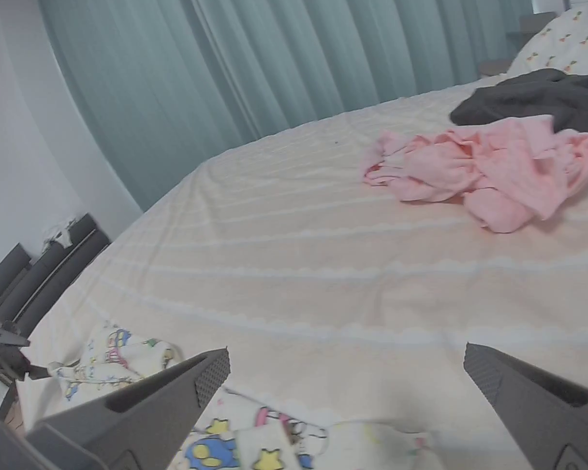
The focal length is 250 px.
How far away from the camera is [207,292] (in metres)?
0.379

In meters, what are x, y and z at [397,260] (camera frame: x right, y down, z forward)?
(0.113, 0.028, 0.259)

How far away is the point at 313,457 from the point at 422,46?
146.2 cm

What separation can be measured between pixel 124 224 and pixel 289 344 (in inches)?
103.69

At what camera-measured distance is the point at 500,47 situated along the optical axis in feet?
2.659

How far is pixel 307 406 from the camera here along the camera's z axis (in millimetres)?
182

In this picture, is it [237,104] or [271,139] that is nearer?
[271,139]

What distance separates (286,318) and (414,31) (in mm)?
1365

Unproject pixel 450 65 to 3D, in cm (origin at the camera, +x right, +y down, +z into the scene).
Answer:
(75.2, -86.0, 93.5)

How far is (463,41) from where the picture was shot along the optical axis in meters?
0.865

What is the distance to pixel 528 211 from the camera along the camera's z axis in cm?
18.7

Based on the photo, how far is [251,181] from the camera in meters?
0.745

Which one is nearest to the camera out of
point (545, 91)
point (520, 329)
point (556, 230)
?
point (520, 329)

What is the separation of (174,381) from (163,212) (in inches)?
40.53

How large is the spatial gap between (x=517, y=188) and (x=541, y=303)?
0.401ft

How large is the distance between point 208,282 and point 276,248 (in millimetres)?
127

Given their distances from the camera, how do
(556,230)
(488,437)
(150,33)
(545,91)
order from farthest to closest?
(150,33) > (545,91) > (556,230) > (488,437)

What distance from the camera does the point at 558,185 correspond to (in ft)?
0.499

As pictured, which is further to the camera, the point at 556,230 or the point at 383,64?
the point at 383,64

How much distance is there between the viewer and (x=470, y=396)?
0.127m

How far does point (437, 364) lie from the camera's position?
0.514 ft

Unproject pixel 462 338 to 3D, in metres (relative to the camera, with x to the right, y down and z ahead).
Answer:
(0.129, 0.084, 0.160)

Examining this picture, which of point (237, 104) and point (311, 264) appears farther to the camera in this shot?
point (237, 104)
